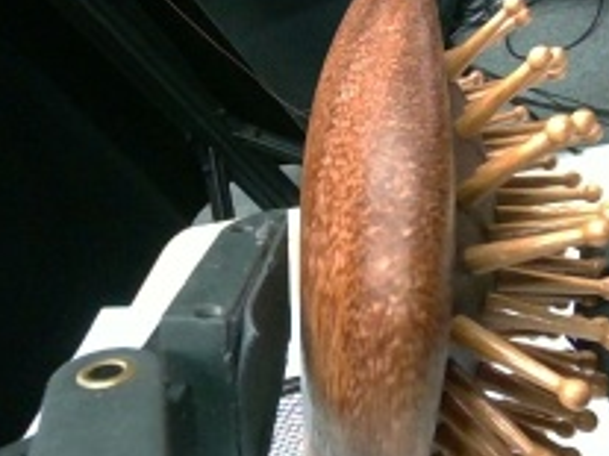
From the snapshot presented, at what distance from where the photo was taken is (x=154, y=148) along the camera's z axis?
59.68 inches

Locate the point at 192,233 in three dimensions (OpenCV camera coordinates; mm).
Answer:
(-96, 5, 576)

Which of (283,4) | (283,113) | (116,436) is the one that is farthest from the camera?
(283,113)

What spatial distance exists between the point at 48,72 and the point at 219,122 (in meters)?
0.350

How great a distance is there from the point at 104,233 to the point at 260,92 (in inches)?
18.43

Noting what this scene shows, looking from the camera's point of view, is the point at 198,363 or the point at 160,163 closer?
the point at 198,363

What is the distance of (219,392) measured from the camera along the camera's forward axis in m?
0.079

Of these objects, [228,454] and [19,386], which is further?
[19,386]

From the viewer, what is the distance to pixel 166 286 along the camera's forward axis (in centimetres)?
53.7

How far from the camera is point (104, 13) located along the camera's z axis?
50.25 inches

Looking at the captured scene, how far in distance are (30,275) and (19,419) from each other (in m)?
0.268

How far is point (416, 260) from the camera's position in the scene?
6.7cm

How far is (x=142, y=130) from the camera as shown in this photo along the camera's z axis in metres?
1.496

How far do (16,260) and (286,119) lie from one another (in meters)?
0.666

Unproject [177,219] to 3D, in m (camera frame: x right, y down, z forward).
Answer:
(-0.294, -0.021, 1.563)

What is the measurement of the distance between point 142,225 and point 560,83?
3.228 ft

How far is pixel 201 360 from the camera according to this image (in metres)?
0.078

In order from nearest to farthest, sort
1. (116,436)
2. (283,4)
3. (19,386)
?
(116,436) → (19,386) → (283,4)

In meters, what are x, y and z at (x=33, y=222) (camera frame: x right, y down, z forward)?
(-0.518, -0.012, 1.307)

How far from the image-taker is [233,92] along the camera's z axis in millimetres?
1492

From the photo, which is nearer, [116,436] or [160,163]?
[116,436]

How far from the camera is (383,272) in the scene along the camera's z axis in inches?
2.66

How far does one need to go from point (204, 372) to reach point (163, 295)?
1.518 ft
